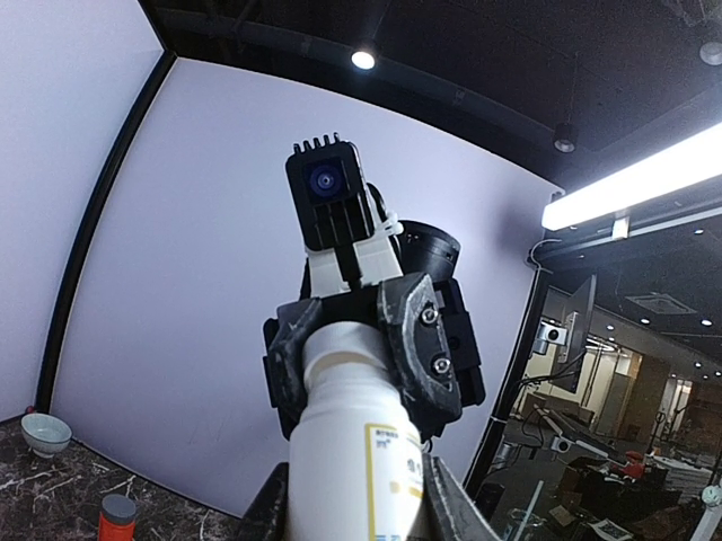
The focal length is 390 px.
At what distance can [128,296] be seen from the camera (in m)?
0.756

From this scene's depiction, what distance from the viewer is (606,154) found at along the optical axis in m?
2.358

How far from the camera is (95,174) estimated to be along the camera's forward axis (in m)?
0.733

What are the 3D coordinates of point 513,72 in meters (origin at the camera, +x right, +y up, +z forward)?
(1.276, 1.567, 2.578)

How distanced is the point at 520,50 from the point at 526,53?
5.1 cm

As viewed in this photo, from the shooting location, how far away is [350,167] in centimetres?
17.7

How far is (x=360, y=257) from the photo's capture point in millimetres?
192

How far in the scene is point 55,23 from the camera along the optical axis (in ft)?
1.403

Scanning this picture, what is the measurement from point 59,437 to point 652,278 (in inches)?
212.60

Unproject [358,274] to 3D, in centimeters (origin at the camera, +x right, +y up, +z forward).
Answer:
(0.3, -0.1, 19.2)

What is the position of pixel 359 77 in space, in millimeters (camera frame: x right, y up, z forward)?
(63, 1540, 2793)

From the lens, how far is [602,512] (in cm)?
238.8

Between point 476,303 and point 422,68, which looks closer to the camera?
point 476,303

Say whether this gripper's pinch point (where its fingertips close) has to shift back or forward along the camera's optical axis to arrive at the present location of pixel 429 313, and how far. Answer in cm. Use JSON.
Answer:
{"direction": "forward", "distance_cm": 6.5}

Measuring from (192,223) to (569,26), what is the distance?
2804mm

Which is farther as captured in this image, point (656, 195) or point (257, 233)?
point (257, 233)

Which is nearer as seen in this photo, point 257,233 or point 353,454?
point 353,454

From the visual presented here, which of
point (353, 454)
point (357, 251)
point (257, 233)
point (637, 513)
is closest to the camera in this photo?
point (353, 454)

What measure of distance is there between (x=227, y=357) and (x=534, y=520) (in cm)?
84.2

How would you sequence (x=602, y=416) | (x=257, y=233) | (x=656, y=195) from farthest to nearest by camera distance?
(x=602, y=416), (x=257, y=233), (x=656, y=195)

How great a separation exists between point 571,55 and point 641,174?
2.715 metres

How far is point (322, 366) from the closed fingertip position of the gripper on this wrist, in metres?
0.033

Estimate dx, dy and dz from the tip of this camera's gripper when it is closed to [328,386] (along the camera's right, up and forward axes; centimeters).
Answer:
(-0.8, 2.4, 0.6)

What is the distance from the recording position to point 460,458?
0.765 metres

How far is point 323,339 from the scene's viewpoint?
0.361 ft

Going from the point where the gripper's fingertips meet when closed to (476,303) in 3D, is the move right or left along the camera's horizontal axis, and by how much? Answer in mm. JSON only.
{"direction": "right", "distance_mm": 264}

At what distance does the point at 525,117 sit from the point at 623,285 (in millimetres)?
3381
